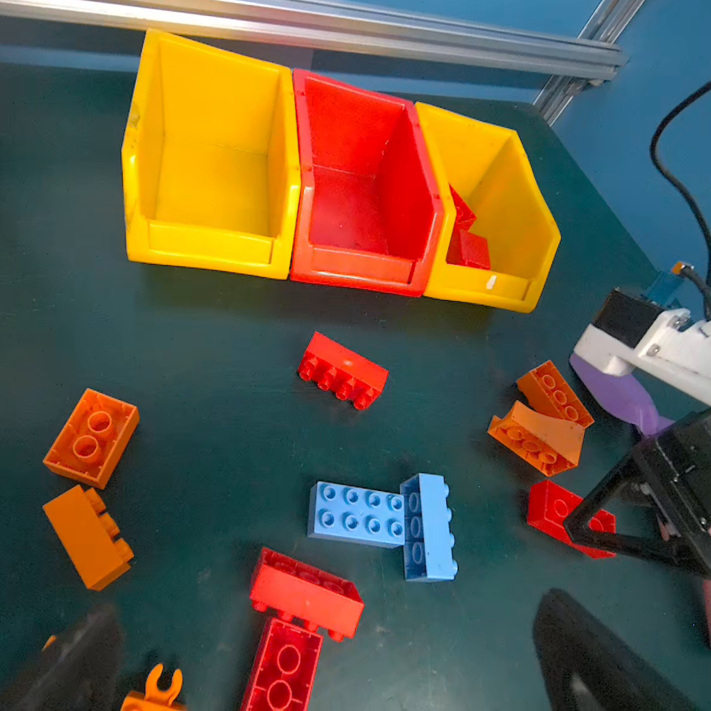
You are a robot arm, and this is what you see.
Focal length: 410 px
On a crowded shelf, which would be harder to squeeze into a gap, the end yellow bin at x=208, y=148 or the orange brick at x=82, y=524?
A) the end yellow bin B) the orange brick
A
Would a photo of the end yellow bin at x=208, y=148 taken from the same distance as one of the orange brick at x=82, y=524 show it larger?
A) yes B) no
A
